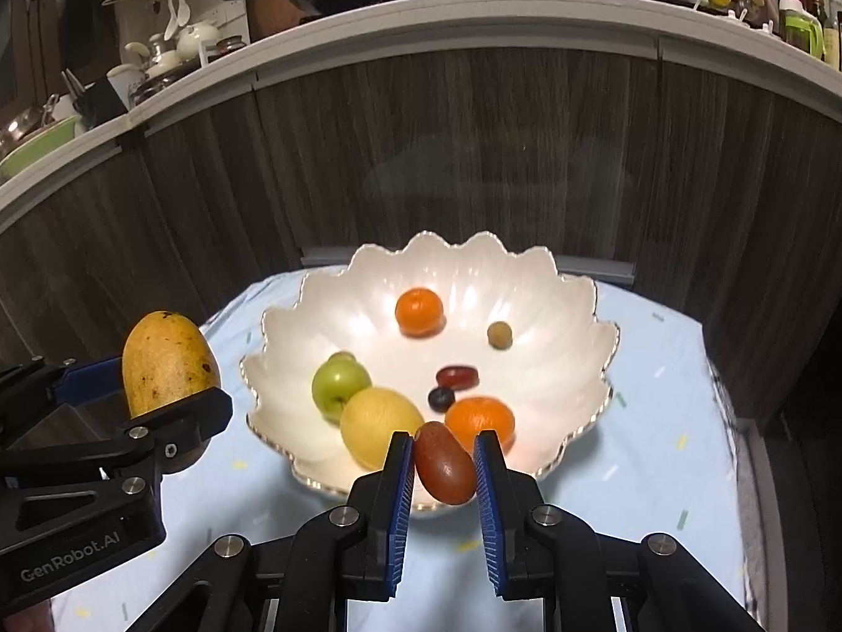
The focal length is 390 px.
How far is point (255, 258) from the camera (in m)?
0.70
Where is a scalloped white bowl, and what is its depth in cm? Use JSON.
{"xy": [575, 343], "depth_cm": 29.1}
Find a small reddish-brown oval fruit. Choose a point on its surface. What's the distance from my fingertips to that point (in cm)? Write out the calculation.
Where the fingertips would meet: pixel (446, 448), depth ≈ 12.9 cm
Small reddish-brown oval fruit: pixel (445, 463), depth ≈ 11.0 cm
Forward = object depth − fingertip depth = 11.0 − 12.9 = -1.9 cm
Right of the fingertips ≈ 0.0 cm
Down from the fingertips ≈ -0.1 cm
Total distance = √(forward² + right² + down²) = √((-1.9)² + 0.0² + (-0.1)²) = 1.9 cm
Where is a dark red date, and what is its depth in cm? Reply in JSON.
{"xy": [456, 376], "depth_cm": 29.8}
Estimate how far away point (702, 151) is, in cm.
37.1
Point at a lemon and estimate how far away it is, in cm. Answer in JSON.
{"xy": [378, 424], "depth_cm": 23.1}
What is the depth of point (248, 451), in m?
0.28
